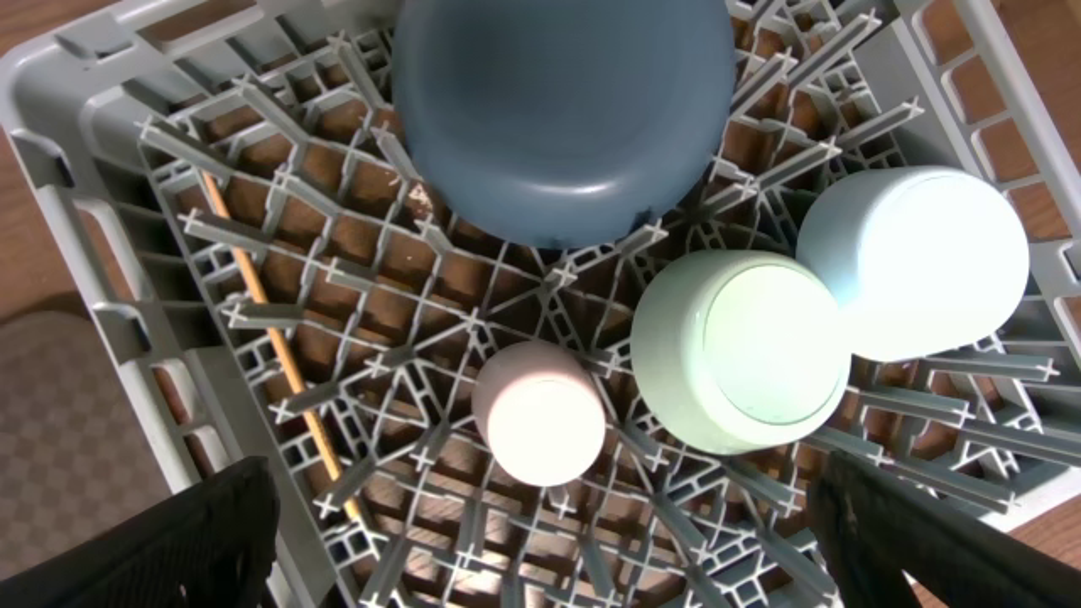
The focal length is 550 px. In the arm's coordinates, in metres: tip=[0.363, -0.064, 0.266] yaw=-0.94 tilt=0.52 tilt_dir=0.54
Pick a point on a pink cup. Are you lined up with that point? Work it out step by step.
Pink cup: pixel (537, 411)
Going straight down, the gripper lands at: (519, 404)
Offset right in the picture ≈ 0.009 m
Offset up in the picture ≈ -0.003 m
Picture right, in the arm's axes = (cos(yaw), sin(yaw)) = (cos(-0.94), sin(-0.94)) = (0.590, -0.808)
Picture up, in the arm's axes = (-sin(yaw), cos(yaw)) = (0.808, 0.590)
Move = offset right × picture right + offset up × picture up = 0.009 × (0.590, -0.808) + (-0.003) × (0.808, 0.590) = (0.003, -0.009) m
Goal = tip + move = (0.363, -0.064) + (0.003, -0.009) = (0.366, -0.073) m
Length of the move = √(0.003² + (-0.009)²) = 0.009 m
Lined up (within 0.02 m)? 0.009 < 0.02, so yes
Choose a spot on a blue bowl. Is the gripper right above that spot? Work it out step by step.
Blue bowl: pixel (564, 93)
Going straight down, the gripper lands at: (519, 404)
Offset right in the picture ≈ 0.021 m
Offset up in the picture ≈ 0.156 m
Picture right, in the arm's axes = (cos(yaw), sin(yaw)) = (cos(-0.94), sin(-0.94)) = (0.590, -0.808)
Picture up, in the arm's axes = (-sin(yaw), cos(yaw)) = (0.808, 0.590)
Move = offset right × picture right + offset up × picture up = 0.021 × (0.590, -0.808) + 0.156 × (0.808, 0.590) = (0.138, 0.075) m
Goal = tip + move = (0.363, -0.064) + (0.138, 0.075) = (0.501, 0.011) m
Length of the move = √(0.138² + 0.075²) = 0.157 m
Lined up (within 0.02 m)? 0.157 ≥ 0.02, so no
